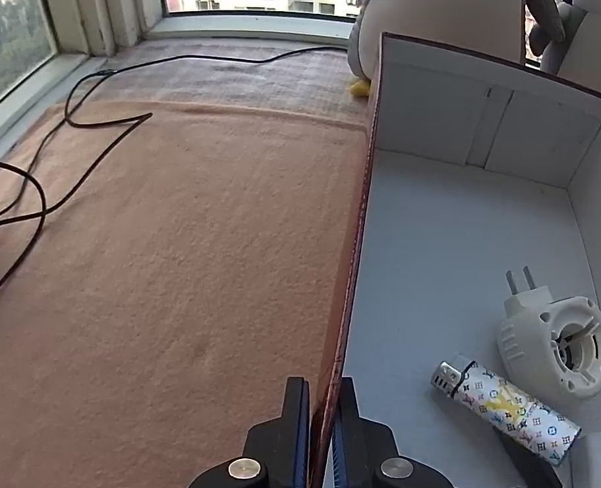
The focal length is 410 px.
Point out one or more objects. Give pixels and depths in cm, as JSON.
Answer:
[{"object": "patterned lighter", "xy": [503, 413], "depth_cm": 15.9}, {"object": "small black block", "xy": [534, 469], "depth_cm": 15.6}, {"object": "round white plug adapter", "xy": [557, 346], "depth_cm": 16.2}]

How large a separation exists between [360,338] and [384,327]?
16mm

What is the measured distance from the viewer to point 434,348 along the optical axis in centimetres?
21.2

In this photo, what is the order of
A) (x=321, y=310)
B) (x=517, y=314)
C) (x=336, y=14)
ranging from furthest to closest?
(x=336, y=14) → (x=321, y=310) → (x=517, y=314)

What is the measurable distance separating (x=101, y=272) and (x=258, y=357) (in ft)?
0.406

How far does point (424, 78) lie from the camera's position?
0.871 ft

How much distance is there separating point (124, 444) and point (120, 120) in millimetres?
299

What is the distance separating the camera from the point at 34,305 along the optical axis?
0.754ft

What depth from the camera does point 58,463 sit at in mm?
168

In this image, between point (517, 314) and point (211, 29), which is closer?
point (517, 314)

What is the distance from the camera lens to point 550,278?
0.802ft

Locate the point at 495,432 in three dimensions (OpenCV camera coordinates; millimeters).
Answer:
(102, 97, 178)

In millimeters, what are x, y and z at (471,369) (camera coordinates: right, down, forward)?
(83, 59, 176)

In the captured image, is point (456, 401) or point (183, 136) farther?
point (183, 136)

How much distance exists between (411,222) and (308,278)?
85mm

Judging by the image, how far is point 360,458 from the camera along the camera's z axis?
7.9cm

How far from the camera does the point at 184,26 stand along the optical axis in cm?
48.5

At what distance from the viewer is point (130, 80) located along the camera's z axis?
41.8 cm
